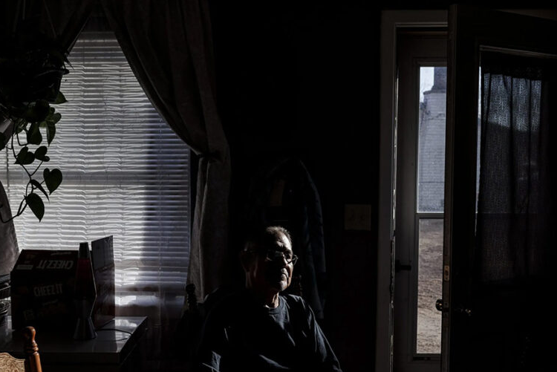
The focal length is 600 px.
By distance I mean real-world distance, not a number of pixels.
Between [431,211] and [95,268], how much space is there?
1.76 metres

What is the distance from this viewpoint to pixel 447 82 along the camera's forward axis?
2.28 metres

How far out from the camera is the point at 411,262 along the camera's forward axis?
3.23 m

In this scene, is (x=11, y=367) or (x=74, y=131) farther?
(x=74, y=131)

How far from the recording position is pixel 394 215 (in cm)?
312

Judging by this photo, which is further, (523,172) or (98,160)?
(98,160)

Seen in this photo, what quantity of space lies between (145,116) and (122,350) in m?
1.15

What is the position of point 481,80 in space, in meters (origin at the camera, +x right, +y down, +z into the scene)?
(0.79, -0.41, 2.38)

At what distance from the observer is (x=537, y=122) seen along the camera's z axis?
2493 millimetres

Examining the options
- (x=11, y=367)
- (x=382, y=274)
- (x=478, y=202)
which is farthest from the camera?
(x=382, y=274)

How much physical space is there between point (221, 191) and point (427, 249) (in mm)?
1219

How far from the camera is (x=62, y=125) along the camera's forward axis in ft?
9.54

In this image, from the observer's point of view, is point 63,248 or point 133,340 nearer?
point 133,340

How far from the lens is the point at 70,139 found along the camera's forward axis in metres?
2.90

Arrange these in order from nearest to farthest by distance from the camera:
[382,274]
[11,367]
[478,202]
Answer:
[11,367] → [478,202] → [382,274]

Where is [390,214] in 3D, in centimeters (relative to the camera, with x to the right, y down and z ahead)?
(52, 13, 281)

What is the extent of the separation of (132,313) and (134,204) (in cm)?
53

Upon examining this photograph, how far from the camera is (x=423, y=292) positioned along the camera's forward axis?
3.32 metres

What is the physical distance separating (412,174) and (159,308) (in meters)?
1.48

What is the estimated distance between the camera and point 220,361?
1989 millimetres

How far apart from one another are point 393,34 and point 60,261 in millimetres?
1796

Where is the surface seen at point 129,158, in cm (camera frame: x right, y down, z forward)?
(-72, -13, 290)

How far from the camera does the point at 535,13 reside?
2848mm
